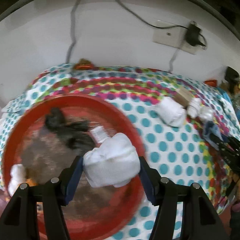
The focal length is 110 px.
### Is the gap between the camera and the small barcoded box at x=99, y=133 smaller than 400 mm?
yes

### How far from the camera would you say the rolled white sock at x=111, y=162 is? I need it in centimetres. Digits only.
9.8

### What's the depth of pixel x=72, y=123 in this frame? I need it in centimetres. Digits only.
23.4

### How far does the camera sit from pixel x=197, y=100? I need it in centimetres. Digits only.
27.4

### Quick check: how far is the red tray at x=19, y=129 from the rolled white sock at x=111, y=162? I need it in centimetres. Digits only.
26.7

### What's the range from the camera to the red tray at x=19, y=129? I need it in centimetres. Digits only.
20.2

